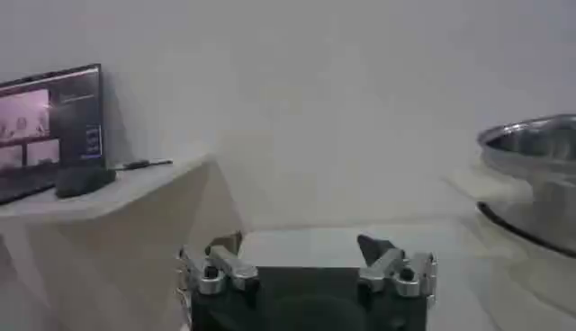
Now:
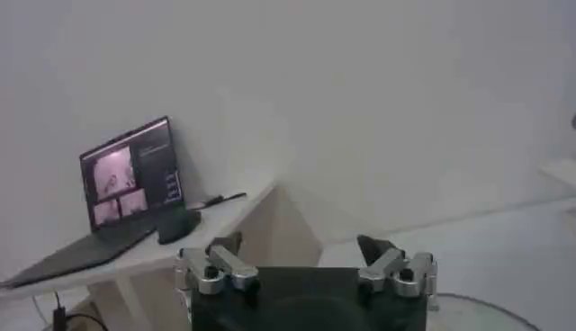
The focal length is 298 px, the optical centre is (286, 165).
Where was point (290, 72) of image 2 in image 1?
[242, 45]
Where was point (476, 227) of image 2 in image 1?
[389, 229]
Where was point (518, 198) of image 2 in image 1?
[429, 208]
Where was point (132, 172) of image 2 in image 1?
[47, 118]
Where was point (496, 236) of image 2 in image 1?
[403, 238]
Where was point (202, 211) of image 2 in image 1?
[120, 172]
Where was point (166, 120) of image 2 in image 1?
[98, 69]
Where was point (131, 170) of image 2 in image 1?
[47, 116]
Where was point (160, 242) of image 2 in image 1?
[59, 195]
